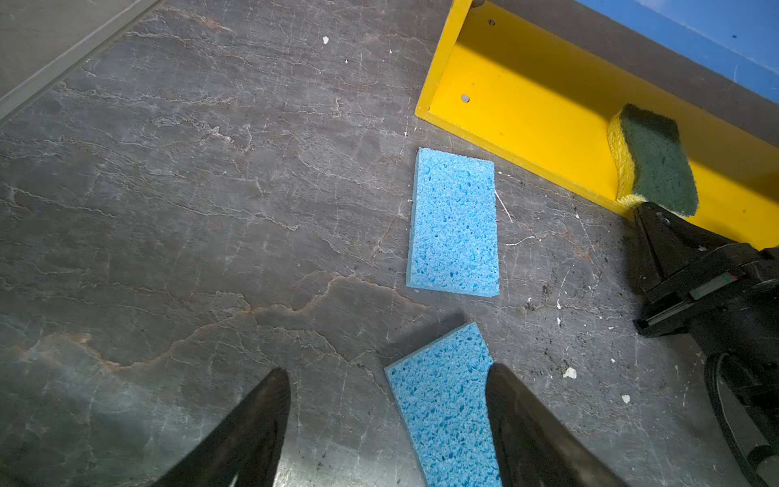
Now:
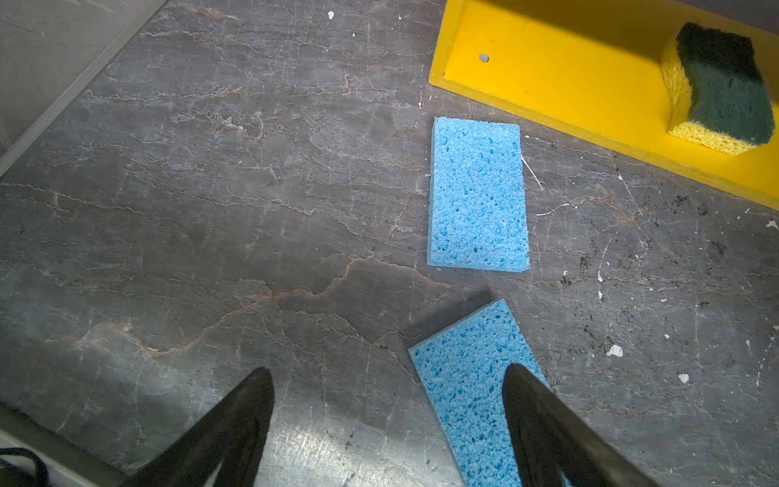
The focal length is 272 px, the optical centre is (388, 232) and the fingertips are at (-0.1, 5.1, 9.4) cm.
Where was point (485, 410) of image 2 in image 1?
[455, 429]
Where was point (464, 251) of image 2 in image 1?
[441, 275]
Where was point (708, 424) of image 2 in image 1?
[645, 441]
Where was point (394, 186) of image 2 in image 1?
[378, 208]
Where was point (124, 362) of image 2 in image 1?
[78, 377]
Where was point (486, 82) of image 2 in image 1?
[466, 120]
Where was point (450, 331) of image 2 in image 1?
[426, 351]
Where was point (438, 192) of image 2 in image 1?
[419, 218]
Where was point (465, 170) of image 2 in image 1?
[444, 199]
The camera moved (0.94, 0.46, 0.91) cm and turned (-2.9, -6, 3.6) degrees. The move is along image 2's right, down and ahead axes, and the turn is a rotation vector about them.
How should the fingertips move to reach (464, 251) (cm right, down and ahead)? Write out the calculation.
In image 1: (441, 275)
Lens distortion: small
Without the rotation = (441, 275) rotated by (2.9, 6, -3.6) degrees = (473, 258)
Shift in x = 473 − 464 = 9 px, too small to triangulate
Depth by eye ≈ 20.6 cm
Right of the camera = (x − centre x) × depth ÷ focal length = (464 − 388) × 20.6 ÷ 272 = 5.8 cm
Down from the camera = (y − centre y) × depth ÷ focal length = (251 − 232) × 20.6 ÷ 272 = 1.4 cm
From the fingertips = (right, down, depth) − fingertips = (5.8, 1.4, 20.6) − (-0.1, 5.1, 9.4) = (5.9, -3.7, 11.2) cm
Would closing now pinch that exact spot? no
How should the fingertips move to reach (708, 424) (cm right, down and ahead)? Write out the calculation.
In image 1: (645, 441)
Lens distortion: small
Without the rotation = (645, 441) rotated by (2.9, 6, -3.6) degrees = (707, 424)
Shift in x = 707 − 708 = -1 px, too small to triangulate
Depth by eye ≈ 19.4 cm
Right of the camera ≈ 22.9 cm
Down from the camera ≈ 12.9 cm
From the fingertips = (right, down, depth) − fingertips = (22.9, 12.9, 19.4) − (-0.1, 5.1, 9.4) = (23.0, 7.8, 10.0) cm
Would closing now pinch that exact spot? no
